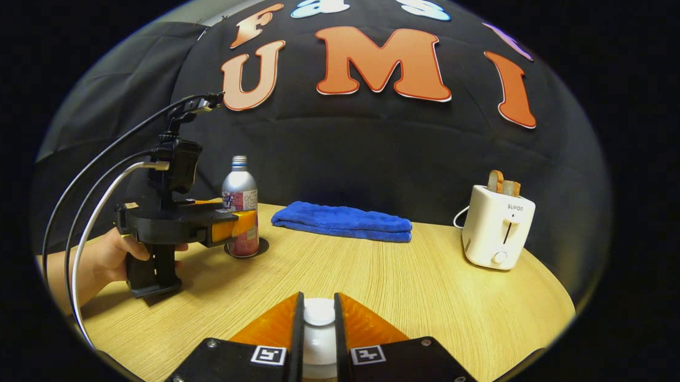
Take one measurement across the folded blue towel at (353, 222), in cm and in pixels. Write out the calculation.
True span: about 37.5 cm
Edge pixels: (274, 213), (411, 229)
Span in the image = sqrt((411 - 274)^2 + (229 - 213)^2) = 138 px
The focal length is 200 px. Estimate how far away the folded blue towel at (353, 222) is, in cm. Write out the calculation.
Distance from the camera = focal length * true span / span in the image = 200 * 37.5 / 138 = 54.3 cm
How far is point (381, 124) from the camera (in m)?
0.475
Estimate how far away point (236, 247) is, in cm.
35.1
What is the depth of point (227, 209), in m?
0.301
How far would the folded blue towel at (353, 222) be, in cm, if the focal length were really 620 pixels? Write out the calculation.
Distance from the camera = focal length * true span / span in the image = 620 * 37.5 / 138 = 168.5 cm
